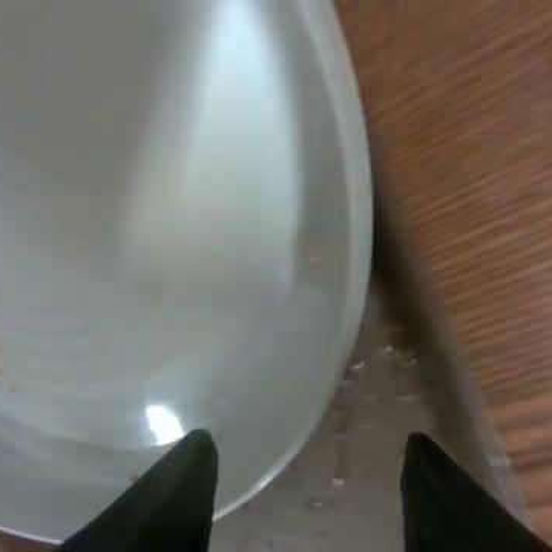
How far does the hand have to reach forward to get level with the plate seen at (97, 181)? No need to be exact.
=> I'd say 2 inches.
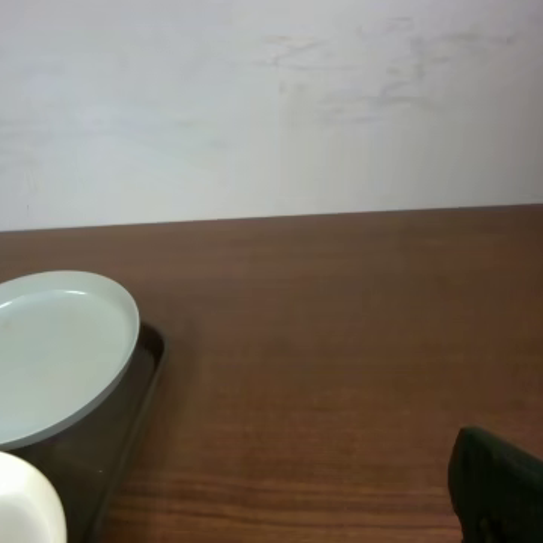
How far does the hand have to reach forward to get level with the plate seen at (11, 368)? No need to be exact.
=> I'd say 10 inches.
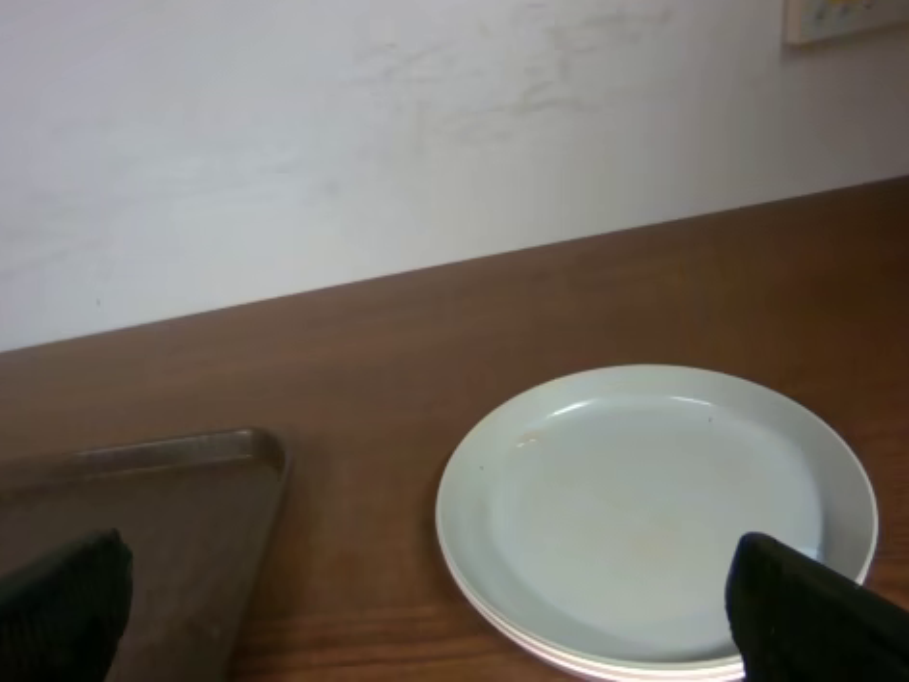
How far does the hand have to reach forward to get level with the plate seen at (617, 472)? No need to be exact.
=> I'd say 8 inches.
